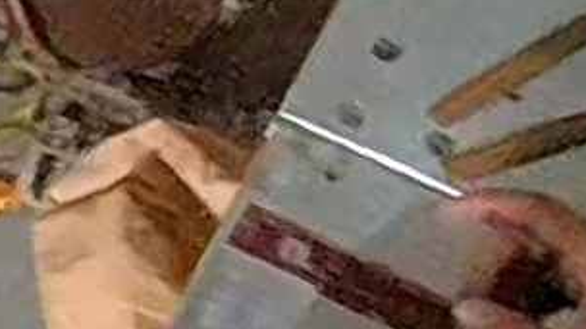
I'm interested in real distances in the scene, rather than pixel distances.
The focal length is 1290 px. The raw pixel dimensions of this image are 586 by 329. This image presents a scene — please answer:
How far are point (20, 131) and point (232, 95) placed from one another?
0.976ft

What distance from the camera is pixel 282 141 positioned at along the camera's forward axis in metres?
0.835

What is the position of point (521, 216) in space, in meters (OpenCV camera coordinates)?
(0.112, 0.025, 0.644)

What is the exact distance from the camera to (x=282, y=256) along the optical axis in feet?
2.653

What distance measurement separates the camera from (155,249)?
1242 mm

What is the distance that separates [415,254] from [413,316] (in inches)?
1.49

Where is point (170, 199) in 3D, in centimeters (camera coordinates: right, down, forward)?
(-12.3, 3.5, 129.1)

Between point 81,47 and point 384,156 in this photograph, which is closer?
point 384,156

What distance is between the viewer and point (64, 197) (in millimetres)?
1363

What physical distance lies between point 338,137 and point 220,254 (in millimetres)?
110

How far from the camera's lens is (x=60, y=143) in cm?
171.3

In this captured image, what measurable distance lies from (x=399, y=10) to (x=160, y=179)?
1.630 feet

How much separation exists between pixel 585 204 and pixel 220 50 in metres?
1.016

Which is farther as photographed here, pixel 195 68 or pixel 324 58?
pixel 195 68

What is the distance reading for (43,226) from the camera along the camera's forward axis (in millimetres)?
1339

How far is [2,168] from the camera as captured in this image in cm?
168.7

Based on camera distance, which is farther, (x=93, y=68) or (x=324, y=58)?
(x=93, y=68)

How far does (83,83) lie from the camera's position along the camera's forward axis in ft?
5.640

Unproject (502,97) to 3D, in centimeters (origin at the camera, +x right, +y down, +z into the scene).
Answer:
(13.7, -4.5, 85.5)

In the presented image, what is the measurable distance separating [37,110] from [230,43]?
285 millimetres

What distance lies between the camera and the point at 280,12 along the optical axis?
71.74 inches
